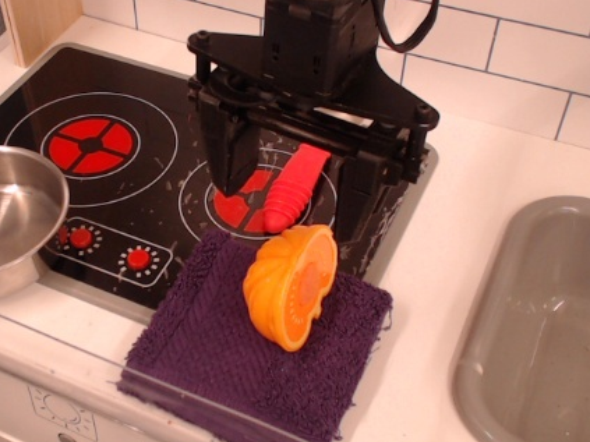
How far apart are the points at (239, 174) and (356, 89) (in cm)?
7.4
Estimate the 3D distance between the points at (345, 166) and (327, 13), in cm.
6.0
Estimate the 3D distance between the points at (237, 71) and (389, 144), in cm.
6.4
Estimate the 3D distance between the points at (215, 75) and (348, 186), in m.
0.069
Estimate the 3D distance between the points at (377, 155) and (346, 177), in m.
0.016
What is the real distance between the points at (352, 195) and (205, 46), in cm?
8.1
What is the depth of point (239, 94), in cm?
33.8
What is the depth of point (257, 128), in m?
0.363
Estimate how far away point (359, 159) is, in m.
0.310
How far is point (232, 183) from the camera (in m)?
0.361
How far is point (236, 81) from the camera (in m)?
0.336
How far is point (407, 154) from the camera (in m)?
0.311
